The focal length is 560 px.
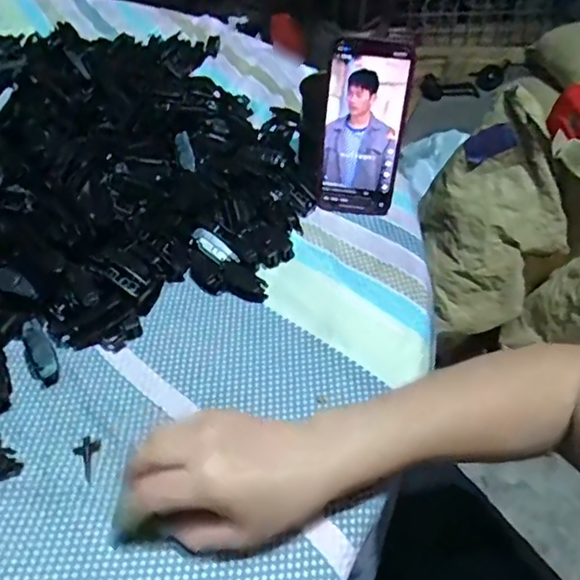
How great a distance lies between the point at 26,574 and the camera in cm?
33.7

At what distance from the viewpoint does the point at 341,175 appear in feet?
1.83

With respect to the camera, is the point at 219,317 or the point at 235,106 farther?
the point at 235,106

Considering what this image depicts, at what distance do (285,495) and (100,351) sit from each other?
8.29 inches

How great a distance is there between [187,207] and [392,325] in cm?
21.7

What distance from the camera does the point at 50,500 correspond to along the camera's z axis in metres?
0.36

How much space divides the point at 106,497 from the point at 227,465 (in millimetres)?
109

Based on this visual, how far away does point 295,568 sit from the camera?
1.117 ft

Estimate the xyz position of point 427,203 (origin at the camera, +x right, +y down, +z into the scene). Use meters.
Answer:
(0.298, -0.188, 1.217)

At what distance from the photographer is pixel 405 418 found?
36.1 centimetres

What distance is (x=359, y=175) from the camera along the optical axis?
0.56 metres

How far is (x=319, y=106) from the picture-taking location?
1.812 feet

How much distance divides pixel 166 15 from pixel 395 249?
24.71 inches

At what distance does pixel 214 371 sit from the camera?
0.44 m

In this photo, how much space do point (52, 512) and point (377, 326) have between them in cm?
27.6

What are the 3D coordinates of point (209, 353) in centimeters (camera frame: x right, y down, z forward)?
(-6.4, 5.0, 44.8)

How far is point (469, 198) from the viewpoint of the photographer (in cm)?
115.1

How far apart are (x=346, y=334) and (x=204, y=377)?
12.2 centimetres

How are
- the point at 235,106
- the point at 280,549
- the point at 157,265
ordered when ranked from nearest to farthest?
the point at 280,549
the point at 157,265
the point at 235,106

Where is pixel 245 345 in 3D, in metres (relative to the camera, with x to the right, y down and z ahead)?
(-0.036, 0.045, 0.454)

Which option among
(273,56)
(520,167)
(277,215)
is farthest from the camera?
(520,167)

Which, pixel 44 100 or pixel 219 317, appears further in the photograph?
pixel 44 100

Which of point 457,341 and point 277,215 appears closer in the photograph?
point 277,215
